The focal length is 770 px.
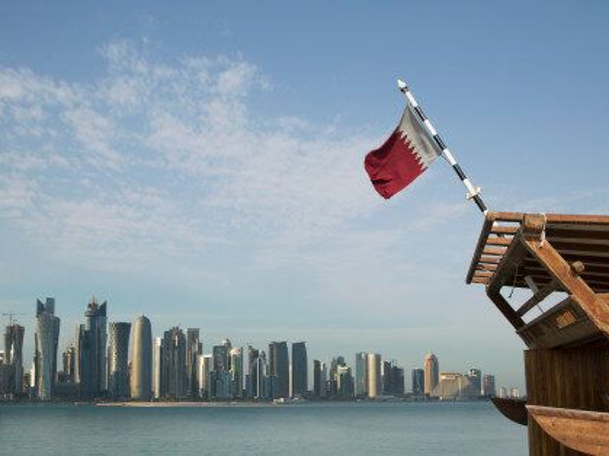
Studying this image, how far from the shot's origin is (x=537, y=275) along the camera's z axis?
53.8ft

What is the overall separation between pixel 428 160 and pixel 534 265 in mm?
3043

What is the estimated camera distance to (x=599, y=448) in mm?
9739

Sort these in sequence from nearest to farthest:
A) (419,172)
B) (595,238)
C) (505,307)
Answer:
(595,238) → (419,172) → (505,307)

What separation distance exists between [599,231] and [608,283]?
5435mm

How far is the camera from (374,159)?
15.0 meters

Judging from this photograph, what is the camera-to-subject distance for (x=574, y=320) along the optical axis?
12233mm

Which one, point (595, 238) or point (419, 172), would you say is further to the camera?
point (419, 172)

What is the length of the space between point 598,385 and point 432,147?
580 cm

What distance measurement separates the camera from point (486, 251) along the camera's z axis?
1468cm

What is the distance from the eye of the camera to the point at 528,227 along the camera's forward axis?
11453 mm

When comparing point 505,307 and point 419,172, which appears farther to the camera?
point 505,307

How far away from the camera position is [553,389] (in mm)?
15919

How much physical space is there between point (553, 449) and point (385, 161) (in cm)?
688

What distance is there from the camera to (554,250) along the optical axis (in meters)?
11.8

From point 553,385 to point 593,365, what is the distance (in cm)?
104

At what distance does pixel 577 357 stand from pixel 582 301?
478cm

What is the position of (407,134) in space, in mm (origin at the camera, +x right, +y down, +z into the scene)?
(1993, -1810, 14835)

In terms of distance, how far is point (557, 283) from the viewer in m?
11.9

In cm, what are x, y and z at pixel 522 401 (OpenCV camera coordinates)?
(736, 586, 2579)

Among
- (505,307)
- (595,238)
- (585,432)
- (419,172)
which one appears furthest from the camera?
(505,307)

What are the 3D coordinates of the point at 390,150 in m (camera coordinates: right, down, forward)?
(1.67, -1.51, 14.97)
